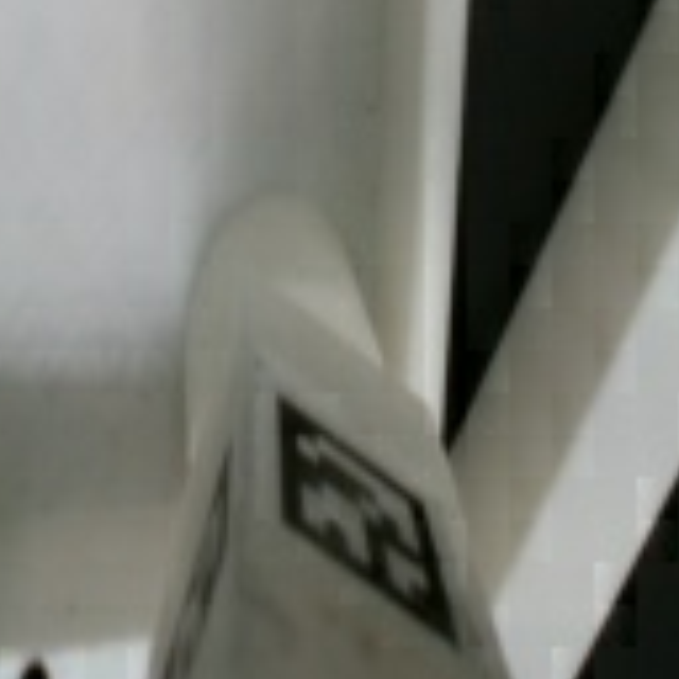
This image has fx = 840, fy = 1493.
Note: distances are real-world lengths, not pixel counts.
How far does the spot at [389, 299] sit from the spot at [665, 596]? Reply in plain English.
A straight line from the spot at [665, 596] to the spot at [389, 299] would be 90 mm long.
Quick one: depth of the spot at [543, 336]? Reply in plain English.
Along the camera's viewing axis, the spot at [543, 336] is 163 mm out.
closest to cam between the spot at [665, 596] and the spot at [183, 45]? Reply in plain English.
From the camera's viewpoint, the closer of the spot at [665, 596] and the spot at [183, 45] is the spot at [183, 45].
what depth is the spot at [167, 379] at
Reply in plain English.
The range from the camera to the spot at [167, 379] is 158 mm.
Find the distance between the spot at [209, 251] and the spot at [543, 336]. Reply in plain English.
The estimated distance from the spot at [543, 336] to the spot at [209, 251] is 65 mm.
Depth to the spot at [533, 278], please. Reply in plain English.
The estimated depth of the spot at [533, 278] from the camera is 172 mm.
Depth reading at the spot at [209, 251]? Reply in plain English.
The spot at [209, 251] is at a depth of 154 mm.
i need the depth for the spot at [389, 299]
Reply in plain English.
The distance between the camera and the spot at [389, 299] comes out to 154 mm.
